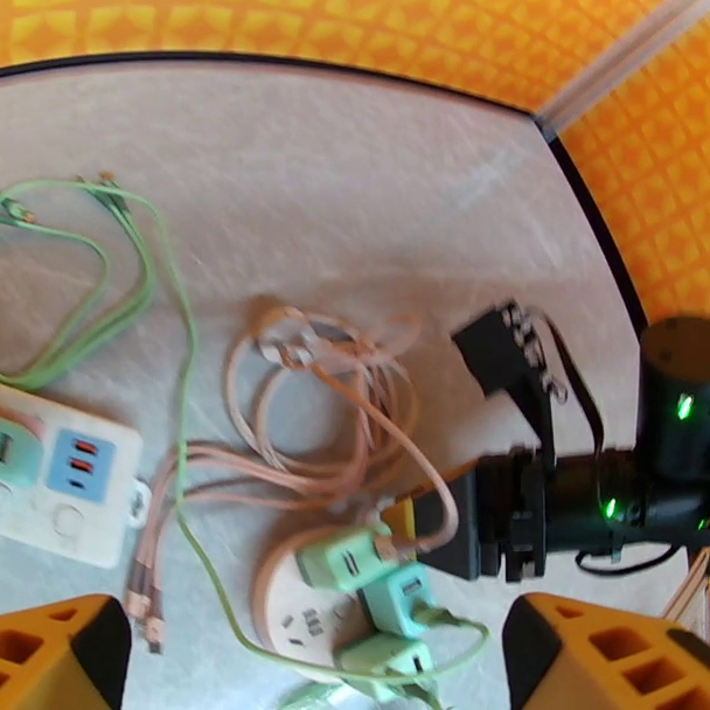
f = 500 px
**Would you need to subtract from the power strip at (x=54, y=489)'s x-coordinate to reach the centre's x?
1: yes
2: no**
2

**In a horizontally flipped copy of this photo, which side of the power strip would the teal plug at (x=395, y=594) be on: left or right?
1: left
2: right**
1

